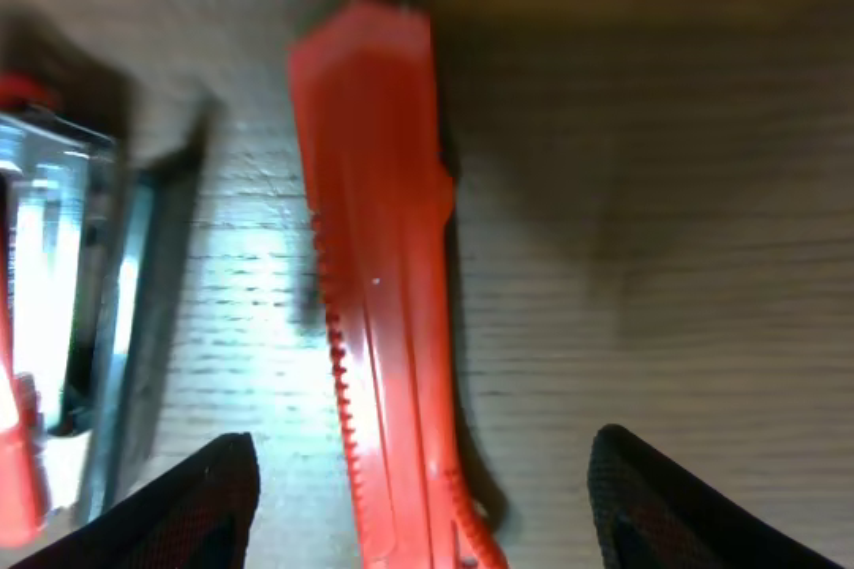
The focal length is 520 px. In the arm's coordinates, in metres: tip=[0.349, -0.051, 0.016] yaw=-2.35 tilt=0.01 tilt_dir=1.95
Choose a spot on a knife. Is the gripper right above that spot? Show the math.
Knife: at (388, 301)
Spot straight below the gripper: (422, 422)
Gap right in the image ≈ -0.007 m
Gap up in the image ≈ 0.028 m
Image right, in the arm's axes = (cos(yaw), sin(yaw)) = (cos(-2.35), sin(-2.35)) = (-0.703, -0.711)
Image up, in the arm's axes = (-sin(yaw), cos(yaw)) = (0.711, -0.703)
Move = gap right * image right + gap up * image up = -0.007 * (-0.703, -0.711) + 0.028 * (0.711, -0.703) = (0.025, -0.015) m
Target = tip + move = (0.349, -0.051) + (0.025, -0.015) = (0.374, -0.066) m
Distance to move = sqrt(0.025^2 + (-0.015)^2) = 0.029 m
Lined up (within 0.02 m)? 0.029 >= 0.02, so no
